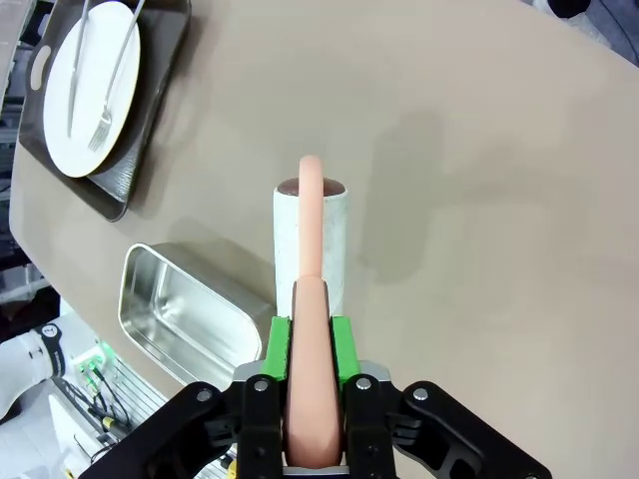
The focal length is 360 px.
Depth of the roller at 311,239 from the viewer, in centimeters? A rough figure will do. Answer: About 17 centimeters
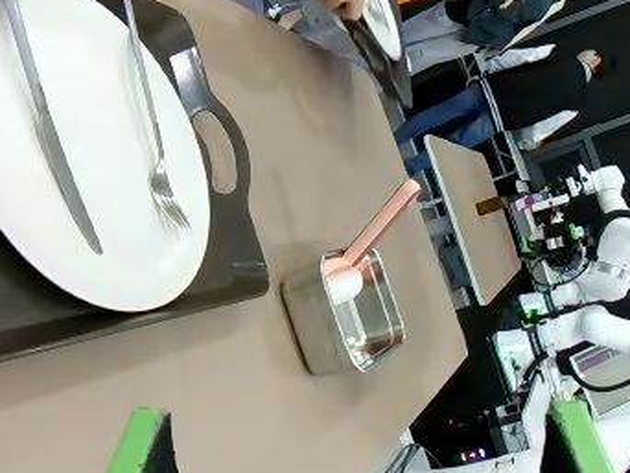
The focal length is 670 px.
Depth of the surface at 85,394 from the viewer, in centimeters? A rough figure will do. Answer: About 40 centimeters
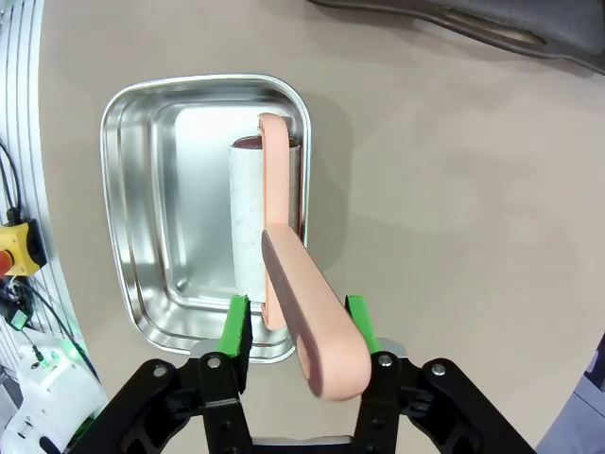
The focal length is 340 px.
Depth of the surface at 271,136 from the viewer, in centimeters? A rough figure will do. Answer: About 17 centimeters
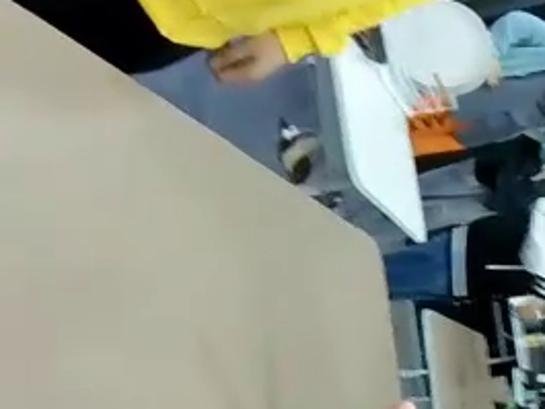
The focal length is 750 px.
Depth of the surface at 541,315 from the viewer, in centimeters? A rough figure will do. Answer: About 457 centimeters
